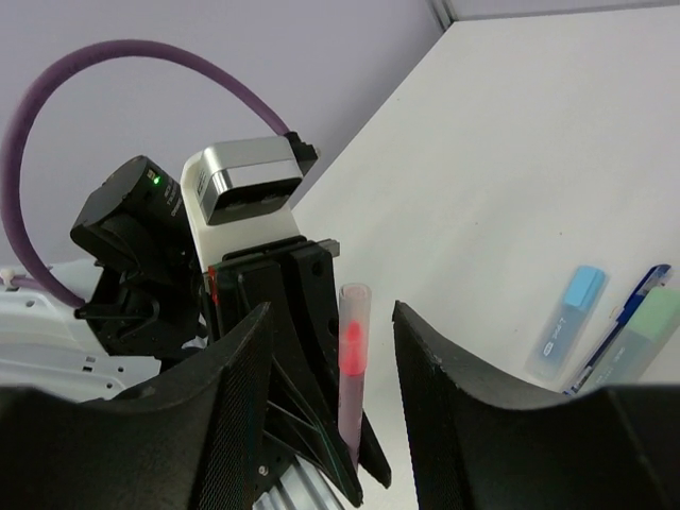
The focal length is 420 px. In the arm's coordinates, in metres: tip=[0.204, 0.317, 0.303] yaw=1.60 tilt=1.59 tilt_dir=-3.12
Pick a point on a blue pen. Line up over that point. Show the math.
Blue pen: at (657, 275)
Going straight down, the gripper lands at: (355, 333)
Offset right in the image ~ 0.151 m
Offset up in the image ~ 0.139 m
Image right, in the arm's axes = (cos(yaw), sin(yaw)) = (cos(1.60), sin(1.60)) = (-0.029, 1.000)
Image up, in the arm's axes = (-sin(yaw), cos(yaw)) = (-1.000, -0.029)
Move = offset right * image right + offset up * image up = 0.151 * (-0.029, 1.000) + 0.139 * (-1.000, -0.029) = (-0.143, 0.147) m
Goal = tip + move = (0.204, 0.317) + (-0.143, 0.147) = (0.061, 0.464) m
Length of the move = sqrt((-0.143)**2 + 0.147**2) = 0.205 m
Lined up already (within 0.02 m)? 0.205 >= 0.02, so no
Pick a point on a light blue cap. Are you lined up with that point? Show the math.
Light blue cap: at (587, 284)
Going straight down, the gripper lands at: (355, 333)
Offset right in the image ~ 0.098 m
Offset up in the image ~ 0.146 m
Image right, in the arm's axes = (cos(yaw), sin(yaw)) = (cos(1.60), sin(1.60)) = (-0.029, 1.000)
Image up, in the arm's axes = (-sin(yaw), cos(yaw)) = (-1.000, -0.029)
Move = offset right * image right + offset up * image up = 0.098 * (-0.029, 1.000) + 0.146 * (-1.000, -0.029) = (-0.149, 0.094) m
Goal = tip + move = (0.204, 0.317) + (-0.149, 0.094) = (0.055, 0.411) m
Length of the move = sqrt((-0.149)**2 + 0.094**2) = 0.176 m
Lined up (within 0.02 m)? 0.176 >= 0.02, so no
